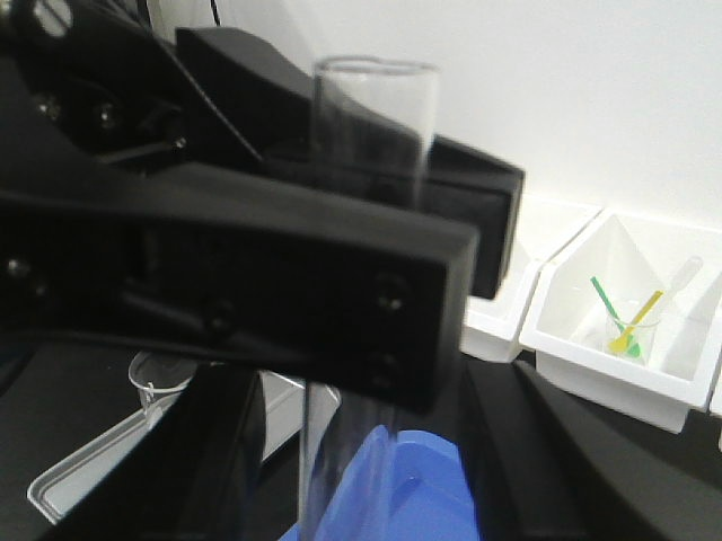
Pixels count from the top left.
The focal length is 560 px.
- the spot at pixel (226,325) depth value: 7.3 cm
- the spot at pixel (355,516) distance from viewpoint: 11.2 cm
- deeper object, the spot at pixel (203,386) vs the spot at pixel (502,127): The spot at pixel (502,127)
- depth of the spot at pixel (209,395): 9.5 cm
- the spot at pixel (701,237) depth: 61.4 cm
